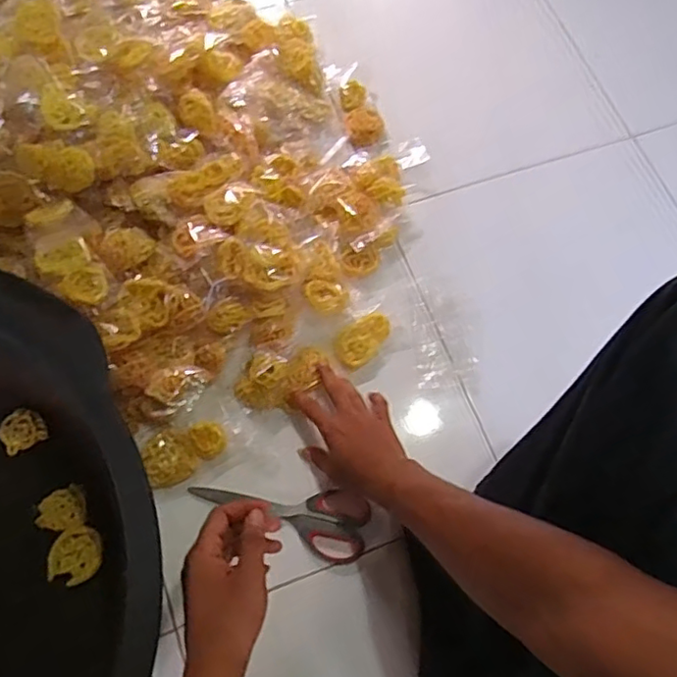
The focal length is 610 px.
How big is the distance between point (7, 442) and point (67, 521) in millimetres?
114

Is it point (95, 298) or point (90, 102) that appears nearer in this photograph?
point (95, 298)

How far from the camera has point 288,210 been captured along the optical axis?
75.7 cm

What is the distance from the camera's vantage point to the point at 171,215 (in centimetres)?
72.8

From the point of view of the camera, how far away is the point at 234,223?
708 mm

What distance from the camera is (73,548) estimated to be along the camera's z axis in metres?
0.64

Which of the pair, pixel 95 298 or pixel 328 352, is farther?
pixel 328 352

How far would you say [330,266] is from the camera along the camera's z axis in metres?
0.74

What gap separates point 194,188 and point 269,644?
20.26 inches

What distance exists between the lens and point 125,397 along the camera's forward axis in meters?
0.68

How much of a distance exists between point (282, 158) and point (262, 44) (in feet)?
0.57

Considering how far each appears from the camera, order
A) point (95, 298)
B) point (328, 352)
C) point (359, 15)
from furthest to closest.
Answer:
point (359, 15)
point (328, 352)
point (95, 298)

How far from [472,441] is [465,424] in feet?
0.07

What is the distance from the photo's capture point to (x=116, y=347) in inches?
25.98

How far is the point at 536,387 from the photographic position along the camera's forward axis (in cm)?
102.3

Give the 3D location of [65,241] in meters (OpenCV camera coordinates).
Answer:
(-0.315, -0.111, 0.697)

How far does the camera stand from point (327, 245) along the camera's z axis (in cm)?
75.3

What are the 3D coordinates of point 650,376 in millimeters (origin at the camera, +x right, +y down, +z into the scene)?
(207, 25, 401)

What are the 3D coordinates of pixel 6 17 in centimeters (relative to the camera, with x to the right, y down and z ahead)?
(-42.2, -40.8, 76.9)

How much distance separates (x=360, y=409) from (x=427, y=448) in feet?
0.35

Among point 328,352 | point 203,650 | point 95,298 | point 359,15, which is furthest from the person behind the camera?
point 359,15

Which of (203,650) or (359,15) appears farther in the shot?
(359,15)

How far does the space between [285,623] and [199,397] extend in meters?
0.26
